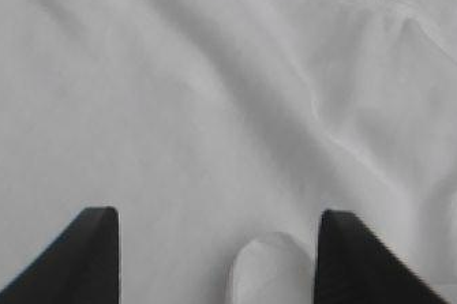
How much does the wrist need to advance for the fingertips to be even with the cloth @ [161, 3], in inches?
7.8 in more.
Does the end effector need a leftward or rightward shift to align with the cloth @ [161, 3]?
left
